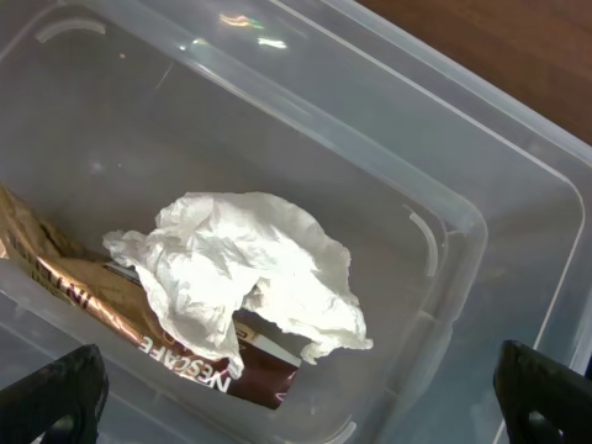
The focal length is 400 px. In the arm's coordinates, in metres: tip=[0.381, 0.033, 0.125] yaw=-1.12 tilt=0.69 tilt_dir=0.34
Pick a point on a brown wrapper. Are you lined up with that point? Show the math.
Brown wrapper: at (85, 279)
Where the gripper would land if it went straight down: (282, 338)
Gap right in the image ≈ -0.094 m
Gap up in the image ≈ 0.027 m
Image right, in the arm's axes = (cos(yaw), sin(yaw)) = (cos(-1.12), sin(-1.12)) = (0.436, -0.900)
Image up, in the arm's axes = (-sin(yaw), cos(yaw)) = (0.900, 0.436)
Move = gap right · image right + gap up · image up = -0.094 · (0.436, -0.900) + 0.027 · (0.900, 0.436) = (-0.017, 0.096) m
New position = tip + move = (0.381, 0.033) + (-0.017, 0.096) = (0.364, 0.129) m
Length of the move = √((-0.017)² + 0.096²) = 0.097 m
Lined up (within 0.02 m)? 0.097 ≥ 0.02, so no
